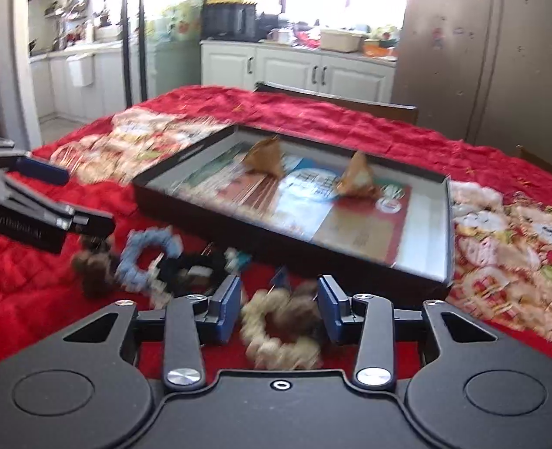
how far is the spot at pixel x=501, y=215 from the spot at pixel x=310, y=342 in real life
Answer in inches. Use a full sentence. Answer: The 3D distance between the spot at pixel x=310, y=342 and the spot at pixel x=501, y=215 comes to 13.7in.
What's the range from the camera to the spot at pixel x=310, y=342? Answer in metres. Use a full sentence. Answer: The camera sees the spot at pixel x=310, y=342 at a depth of 0.204m.
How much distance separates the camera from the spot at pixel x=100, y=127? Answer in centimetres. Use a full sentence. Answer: The estimated depth of the spot at pixel x=100, y=127 from the camera is 54.0cm.
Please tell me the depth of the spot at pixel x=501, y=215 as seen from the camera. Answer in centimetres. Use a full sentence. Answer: From the lens, the spot at pixel x=501, y=215 is about 37.4cm away.
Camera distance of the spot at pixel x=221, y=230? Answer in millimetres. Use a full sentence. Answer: The spot at pixel x=221, y=230 has a depth from the camera of 289mm.
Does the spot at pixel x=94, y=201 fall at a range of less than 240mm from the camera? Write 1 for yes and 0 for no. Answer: 0
